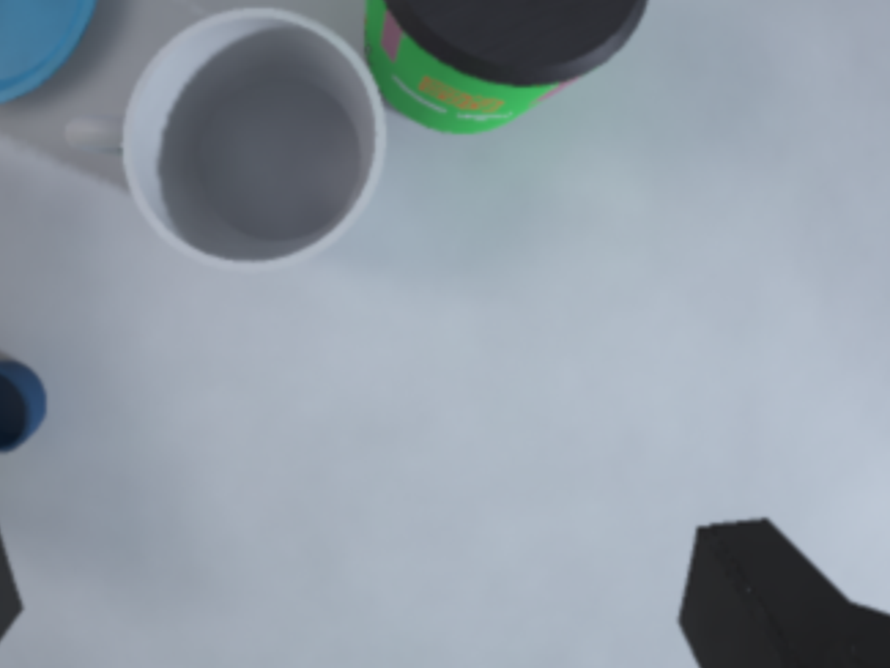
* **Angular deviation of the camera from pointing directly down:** 11°
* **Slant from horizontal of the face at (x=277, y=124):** 0°
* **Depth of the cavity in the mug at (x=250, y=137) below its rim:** 74 millimetres
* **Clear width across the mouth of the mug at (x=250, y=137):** 70 millimetres
